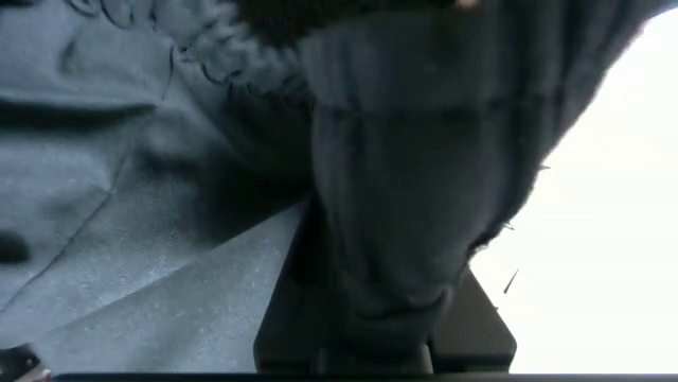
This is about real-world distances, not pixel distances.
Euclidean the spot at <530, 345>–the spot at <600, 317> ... 23.4 centimeters
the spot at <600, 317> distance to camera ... 108.1 centimeters
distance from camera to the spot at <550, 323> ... 117.4 centimeters
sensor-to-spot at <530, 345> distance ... 117.2 centimeters
